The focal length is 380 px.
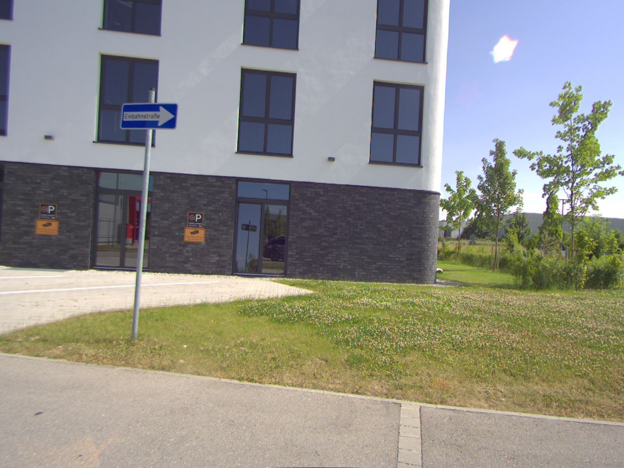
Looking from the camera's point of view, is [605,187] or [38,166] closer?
[38,166]

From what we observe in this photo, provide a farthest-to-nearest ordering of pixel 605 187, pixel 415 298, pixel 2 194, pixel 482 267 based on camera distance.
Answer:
pixel 482 267, pixel 605 187, pixel 2 194, pixel 415 298

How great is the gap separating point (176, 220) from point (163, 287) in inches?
142

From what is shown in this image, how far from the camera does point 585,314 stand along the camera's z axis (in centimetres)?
681

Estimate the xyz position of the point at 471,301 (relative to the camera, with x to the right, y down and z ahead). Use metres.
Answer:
(3.27, 1.34, 7.80)

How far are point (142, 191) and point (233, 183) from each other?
8.73 ft

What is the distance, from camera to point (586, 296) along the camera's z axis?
9130 millimetres

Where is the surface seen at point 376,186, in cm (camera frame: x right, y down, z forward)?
(204, -143, 1204)

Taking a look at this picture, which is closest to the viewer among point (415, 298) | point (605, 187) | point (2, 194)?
point (415, 298)

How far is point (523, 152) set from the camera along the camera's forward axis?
1397cm

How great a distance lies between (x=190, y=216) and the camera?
38.1 feet

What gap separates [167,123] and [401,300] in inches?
214

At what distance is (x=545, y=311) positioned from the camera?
6.91 metres

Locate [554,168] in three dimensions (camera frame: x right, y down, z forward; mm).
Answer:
(8752, -2283, 13698)

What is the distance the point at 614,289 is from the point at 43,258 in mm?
16406

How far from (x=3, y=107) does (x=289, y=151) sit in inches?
321

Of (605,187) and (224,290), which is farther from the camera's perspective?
(605,187)

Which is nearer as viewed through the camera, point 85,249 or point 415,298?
point 415,298

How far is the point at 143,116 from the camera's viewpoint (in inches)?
181

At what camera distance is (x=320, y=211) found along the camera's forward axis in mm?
11902

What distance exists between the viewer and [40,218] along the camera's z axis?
11225mm

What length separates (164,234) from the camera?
11.5 m

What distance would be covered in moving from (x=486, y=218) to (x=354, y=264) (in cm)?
1120
